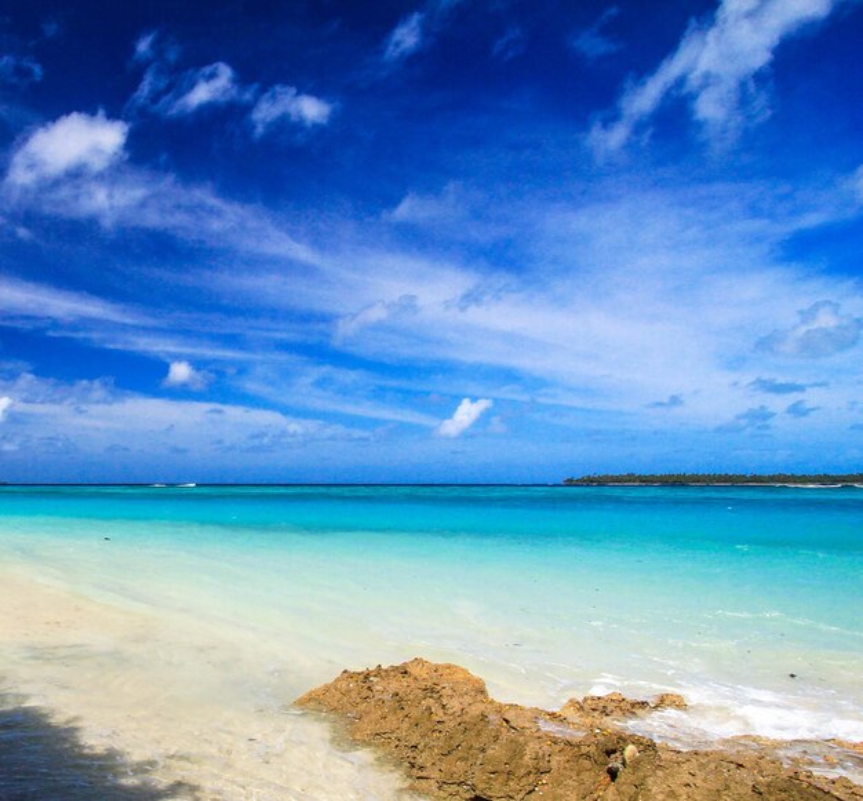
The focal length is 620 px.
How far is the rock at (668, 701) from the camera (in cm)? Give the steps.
Endpoints: (654, 700), (687, 702)
Real size ≈ 28.8 cm
Size in the image = √((687 − 654)² + (702 − 700)²) = 33 px
Depth = focal length × real size / size in the image = 620 × 28.8 / 33 = 541.1 cm
